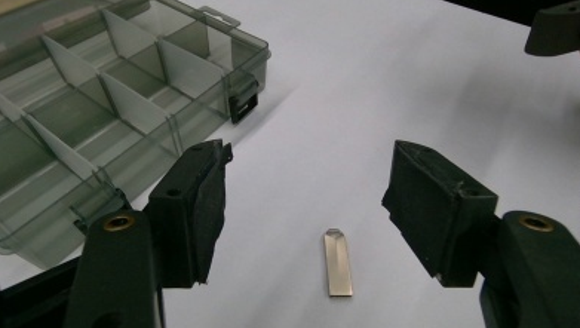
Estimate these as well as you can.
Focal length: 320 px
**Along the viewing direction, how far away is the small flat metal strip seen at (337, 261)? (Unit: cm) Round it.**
18 centimetres

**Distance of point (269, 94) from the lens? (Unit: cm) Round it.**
27 centimetres

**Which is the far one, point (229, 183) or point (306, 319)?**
Point (229, 183)

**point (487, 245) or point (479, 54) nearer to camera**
Point (487, 245)

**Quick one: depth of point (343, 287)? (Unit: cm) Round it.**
17 centimetres

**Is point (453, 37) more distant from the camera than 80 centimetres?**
No

